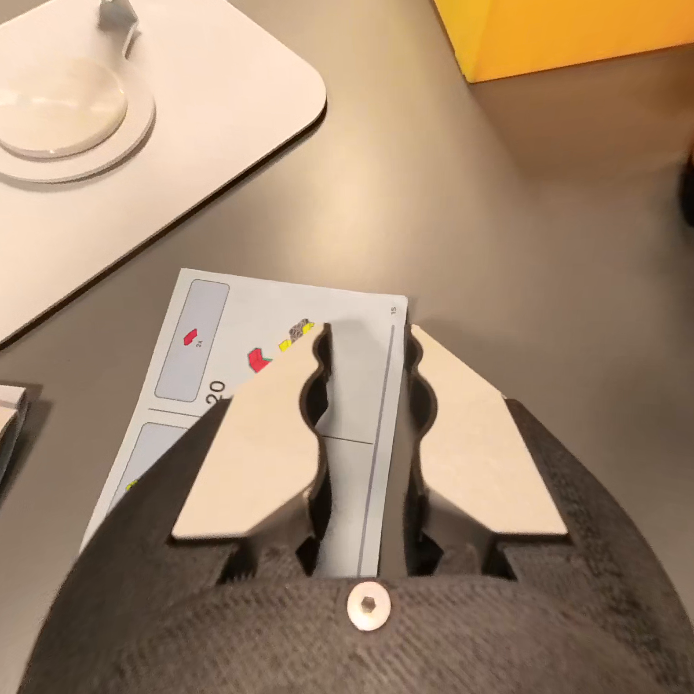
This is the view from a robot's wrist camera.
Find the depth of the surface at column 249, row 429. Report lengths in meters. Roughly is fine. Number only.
0.09

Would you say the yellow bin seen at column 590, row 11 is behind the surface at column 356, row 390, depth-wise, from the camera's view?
yep

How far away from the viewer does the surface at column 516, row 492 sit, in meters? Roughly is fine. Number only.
0.07

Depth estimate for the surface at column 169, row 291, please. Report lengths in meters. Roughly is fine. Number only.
0.17

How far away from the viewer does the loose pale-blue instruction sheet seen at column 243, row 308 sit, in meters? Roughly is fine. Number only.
0.16

